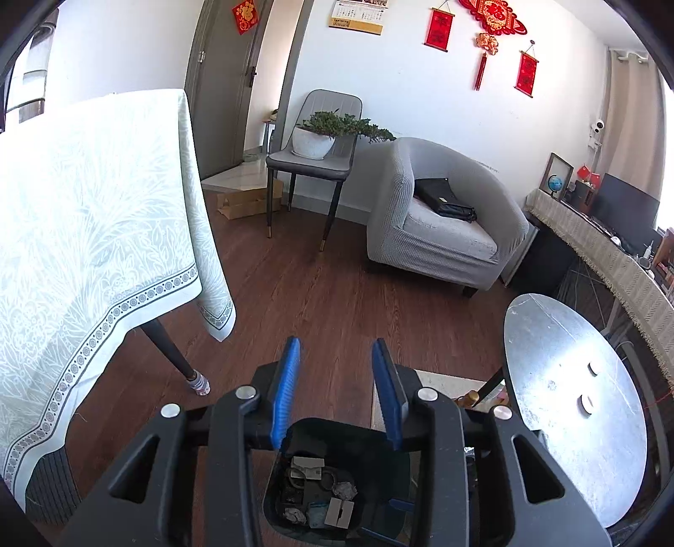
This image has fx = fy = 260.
**Question:** What distance separates the spot at pixel [283, 309] from the camera?
**Answer:** Approximately 968 millimeters.

**Question:** What's the 3D distance the spot at pixel [447, 159] to the spot at pixel [309, 499]?
**Answer:** Approximately 1654 millimeters.

**Question:** For this image, determine the depth of the spot at pixel [309, 499].
**Answer:** Approximately 453 millimeters.

**Question:** Which of the spot at pixel [301, 90] and the spot at pixel [504, 445] is at the greater distance from the camera?
**Answer:** The spot at pixel [301, 90].

**Question:** Calculate the distance from the spot at pixel [341, 69] to the spot at pixel [283, 309].
**Answer:** Approximately 1404 millimeters.

